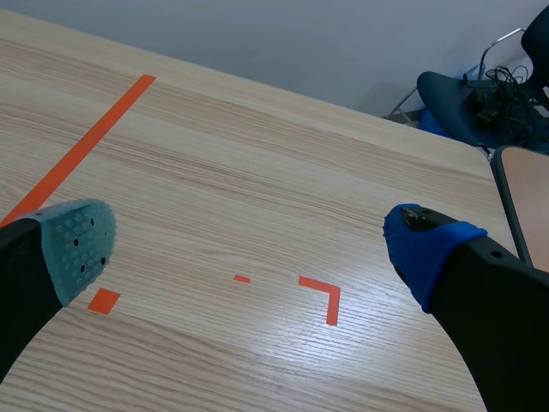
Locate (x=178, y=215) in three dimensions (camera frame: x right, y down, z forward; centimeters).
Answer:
(-10.5, 1.2, 35.0)

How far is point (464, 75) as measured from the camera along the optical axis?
4.773 ft

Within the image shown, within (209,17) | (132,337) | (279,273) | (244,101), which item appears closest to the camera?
(132,337)

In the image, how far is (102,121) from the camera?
411mm

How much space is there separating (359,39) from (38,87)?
1.124m

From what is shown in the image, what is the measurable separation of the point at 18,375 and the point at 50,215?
0.235 m

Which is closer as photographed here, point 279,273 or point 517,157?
point 279,273

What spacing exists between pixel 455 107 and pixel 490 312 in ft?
4.740

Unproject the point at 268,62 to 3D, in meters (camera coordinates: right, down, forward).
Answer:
(-0.041, -0.522, 1.229)

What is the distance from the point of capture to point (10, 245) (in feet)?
0.243

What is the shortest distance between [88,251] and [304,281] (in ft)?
0.849

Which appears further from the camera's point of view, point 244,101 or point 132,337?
point 244,101

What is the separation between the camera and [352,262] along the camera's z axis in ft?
1.180

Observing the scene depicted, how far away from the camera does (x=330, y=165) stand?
0.448m

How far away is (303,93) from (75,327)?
1274 millimetres

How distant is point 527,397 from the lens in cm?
6.5

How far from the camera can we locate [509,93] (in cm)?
126.7

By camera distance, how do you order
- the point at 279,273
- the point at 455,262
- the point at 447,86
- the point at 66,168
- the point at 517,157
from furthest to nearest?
the point at 447,86
the point at 517,157
the point at 66,168
the point at 279,273
the point at 455,262

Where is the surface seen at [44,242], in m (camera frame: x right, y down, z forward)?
(-0.058, 0.009, 0.082)

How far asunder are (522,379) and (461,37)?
161.2cm

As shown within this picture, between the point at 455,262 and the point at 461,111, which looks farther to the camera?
the point at 461,111

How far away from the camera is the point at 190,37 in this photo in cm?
108.3

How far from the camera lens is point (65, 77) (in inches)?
17.58
